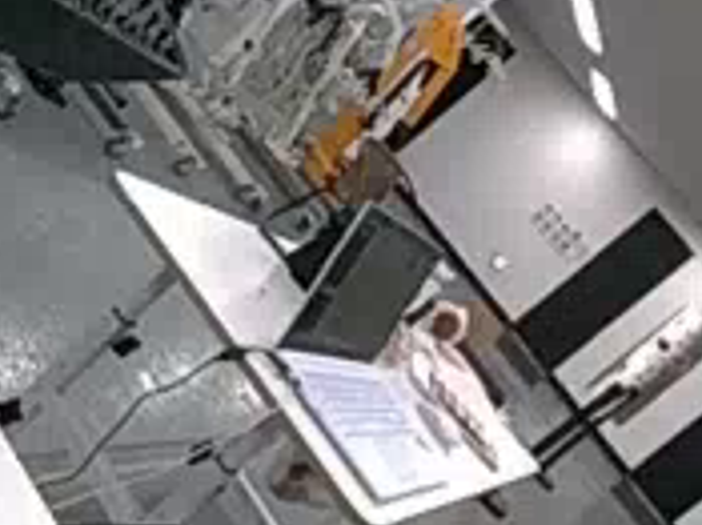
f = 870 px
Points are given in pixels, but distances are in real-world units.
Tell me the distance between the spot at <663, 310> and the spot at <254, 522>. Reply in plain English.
The estimated distance from the spot at <254, 522> to the spot at <663, 310> is 7995 mm.
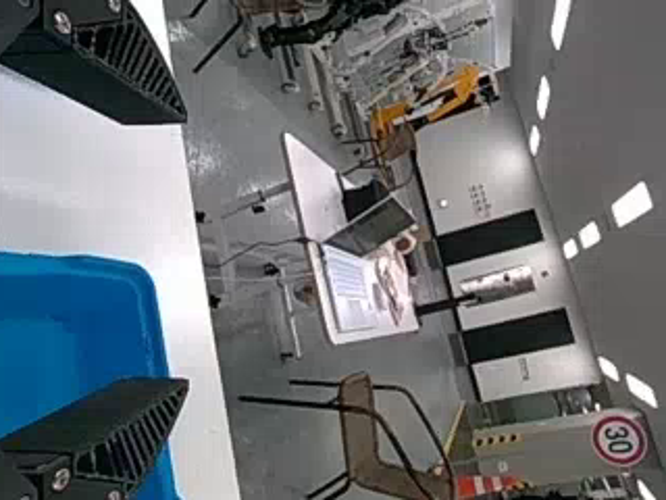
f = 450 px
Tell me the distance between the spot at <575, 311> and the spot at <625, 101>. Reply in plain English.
The estimated distance from the spot at <625, 101> to the spot at <575, 311> is 5759 mm.
